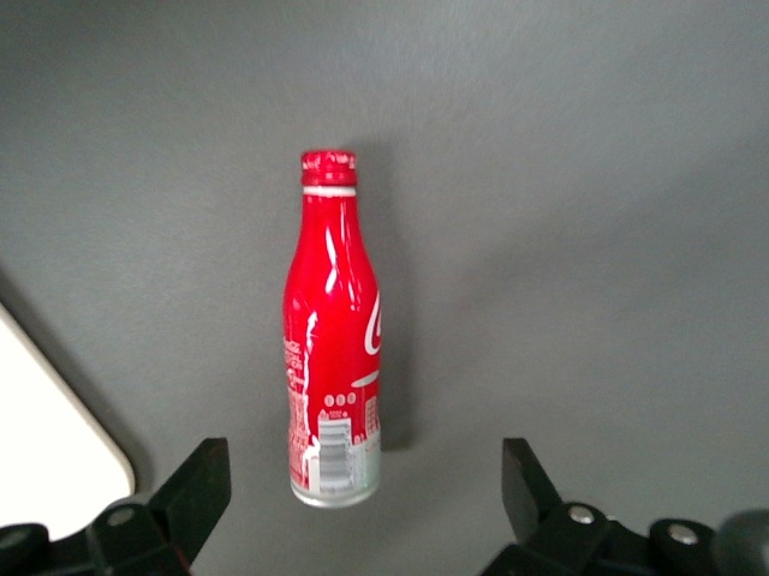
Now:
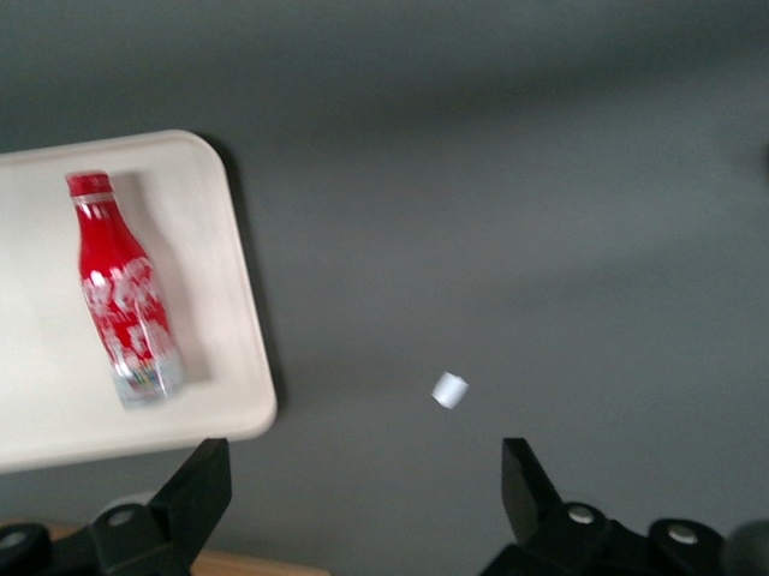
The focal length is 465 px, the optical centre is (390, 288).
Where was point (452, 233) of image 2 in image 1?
[236, 134]
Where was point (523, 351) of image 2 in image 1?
[428, 260]
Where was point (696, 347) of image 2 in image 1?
[708, 137]
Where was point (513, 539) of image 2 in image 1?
on the gripper
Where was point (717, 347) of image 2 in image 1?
[747, 121]
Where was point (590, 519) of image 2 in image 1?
on the gripper
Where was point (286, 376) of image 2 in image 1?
[129, 428]
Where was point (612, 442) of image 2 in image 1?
[643, 345]
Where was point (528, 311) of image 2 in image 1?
[404, 198]
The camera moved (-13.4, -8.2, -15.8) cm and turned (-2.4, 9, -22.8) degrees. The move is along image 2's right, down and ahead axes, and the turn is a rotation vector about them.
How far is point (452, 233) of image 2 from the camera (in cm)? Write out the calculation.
Match in image 1: (236, 134)
Lens distortion: small
Corrected for the turn = (236, 134) rotated by (2.4, -9, 22.8) degrees = (232, 37)
Shift in x = 232 - 452 = -220 px
Pixels from centre = 232 - 390 = -158 px
Depth = (focal length · move right - pixels from centre · move ahead) / shift = (465 · (-13.4) - (-158) · (-15.8)) / (-220) = (-6231 - 2496.4) / (-220) = -8727.4 / (-220) = 39.7 cm
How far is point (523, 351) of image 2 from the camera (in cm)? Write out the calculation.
Match in image 1: (428, 260)
Lens distortion: small
Corrected for the turn = (428, 260) rotated by (2.4, -9, 22.8) degrees = (368, 244)
Shift in x = 368 - 523 = -155 px
Pixels from centre = 368 - 390 = -22 px
Depth = (focal length · move right - pixels from centre · move ahead) / shift = (465 · (-13.4) - (-22) · (-15.8)) / (-155) = (-6231 - 347.6) / (-155) = -6578.6 / (-155) = 42.4 cm
